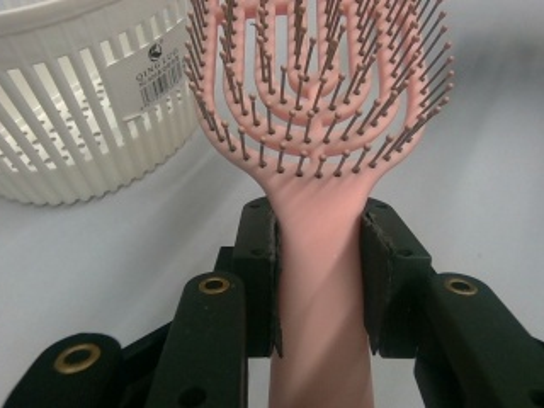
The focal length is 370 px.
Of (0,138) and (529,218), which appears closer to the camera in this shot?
(0,138)

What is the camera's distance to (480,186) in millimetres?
221

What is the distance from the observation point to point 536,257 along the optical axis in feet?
0.63

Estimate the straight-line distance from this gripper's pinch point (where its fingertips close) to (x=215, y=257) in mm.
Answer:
85

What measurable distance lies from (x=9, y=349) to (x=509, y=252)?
24.3cm

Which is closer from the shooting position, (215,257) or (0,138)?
(0,138)

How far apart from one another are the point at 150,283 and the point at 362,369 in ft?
0.40

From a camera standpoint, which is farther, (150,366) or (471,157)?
(471,157)

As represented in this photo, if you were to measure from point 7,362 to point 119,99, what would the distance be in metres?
0.12

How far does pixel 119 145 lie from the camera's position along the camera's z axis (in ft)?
0.59

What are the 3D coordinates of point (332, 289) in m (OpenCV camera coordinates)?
(0.014, 0.020, 0.086)

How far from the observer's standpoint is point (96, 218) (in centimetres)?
19.5

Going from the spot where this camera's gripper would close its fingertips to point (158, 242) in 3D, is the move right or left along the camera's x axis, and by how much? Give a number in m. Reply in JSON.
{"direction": "left", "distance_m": 0.070}

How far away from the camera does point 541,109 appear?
0.27 metres

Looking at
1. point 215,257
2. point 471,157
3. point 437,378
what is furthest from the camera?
point 471,157

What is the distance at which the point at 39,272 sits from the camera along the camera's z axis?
0.577 ft

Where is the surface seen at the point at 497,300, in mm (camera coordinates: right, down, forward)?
(42, 18, 67)

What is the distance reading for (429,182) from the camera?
0.22m

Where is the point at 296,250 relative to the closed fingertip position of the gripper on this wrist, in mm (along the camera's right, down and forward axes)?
(-7, 4, -25)

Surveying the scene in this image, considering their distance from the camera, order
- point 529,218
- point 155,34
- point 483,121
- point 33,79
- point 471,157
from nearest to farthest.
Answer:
point 33,79 → point 155,34 → point 529,218 → point 471,157 → point 483,121

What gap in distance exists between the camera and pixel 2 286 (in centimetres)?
17.1

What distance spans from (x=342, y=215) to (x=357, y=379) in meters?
0.04

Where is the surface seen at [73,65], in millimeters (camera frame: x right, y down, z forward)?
(-73, -52, 138)

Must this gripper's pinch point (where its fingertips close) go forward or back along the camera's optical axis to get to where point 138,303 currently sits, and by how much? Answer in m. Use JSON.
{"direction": "forward", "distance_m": 0.057}

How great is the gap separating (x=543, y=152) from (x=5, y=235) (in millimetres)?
323

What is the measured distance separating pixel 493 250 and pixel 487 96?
14.1 cm

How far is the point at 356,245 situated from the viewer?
0.09 metres
